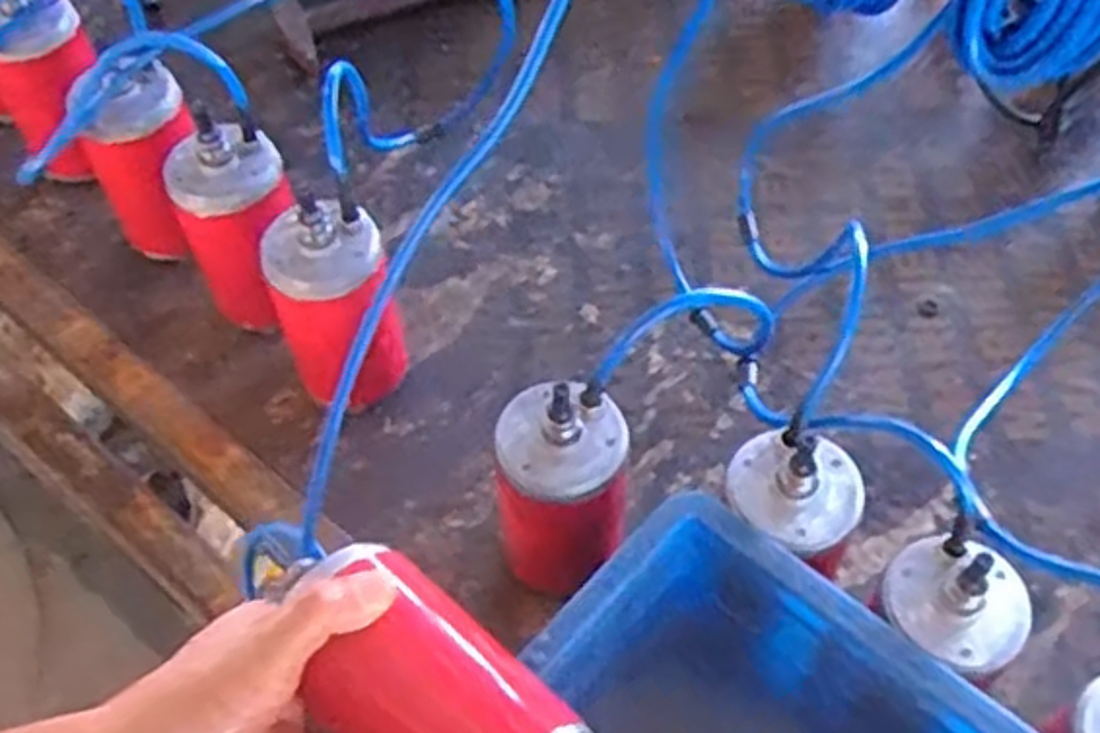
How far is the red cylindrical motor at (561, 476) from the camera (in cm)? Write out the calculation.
Endpoints: (561, 381), (561, 599)
Actual span ≈ 12.9 cm
Apparent span = 599 - 381 = 218 px
Focal length ≈ 1130 px
Depth = focal length · actual span / apparent span = 1130 · 12.9 / 218 = 66.9 cm
